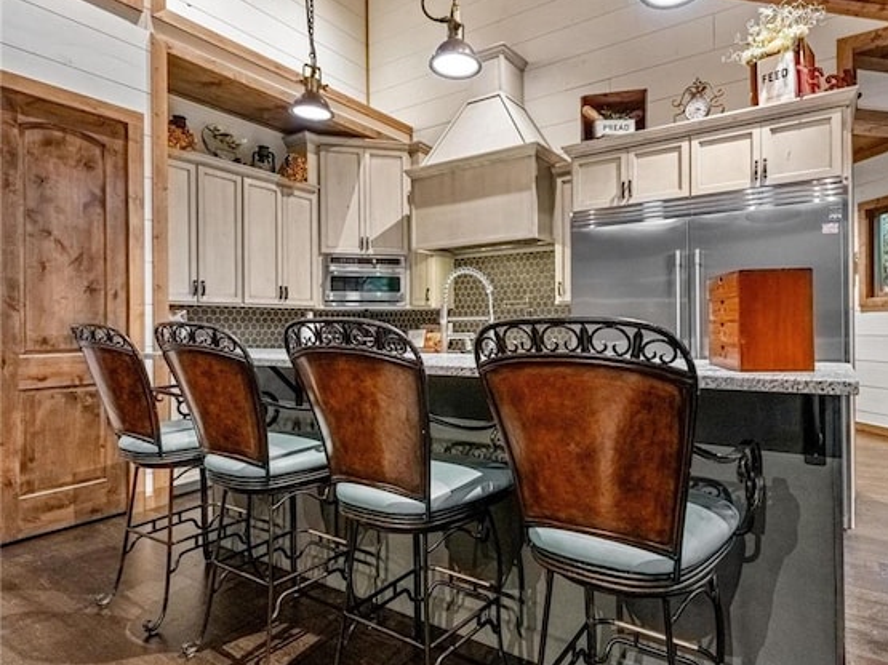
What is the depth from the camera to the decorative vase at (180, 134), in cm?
397.9
